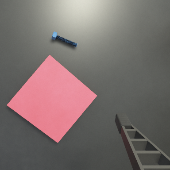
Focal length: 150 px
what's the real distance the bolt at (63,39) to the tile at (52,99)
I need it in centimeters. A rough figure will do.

around 9 cm

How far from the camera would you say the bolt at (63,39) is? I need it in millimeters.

around 204 mm

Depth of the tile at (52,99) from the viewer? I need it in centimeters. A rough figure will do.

around 21 cm

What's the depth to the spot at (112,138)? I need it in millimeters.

around 242 mm

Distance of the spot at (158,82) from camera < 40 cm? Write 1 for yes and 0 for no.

1

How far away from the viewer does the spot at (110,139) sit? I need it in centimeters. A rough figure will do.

around 24 cm

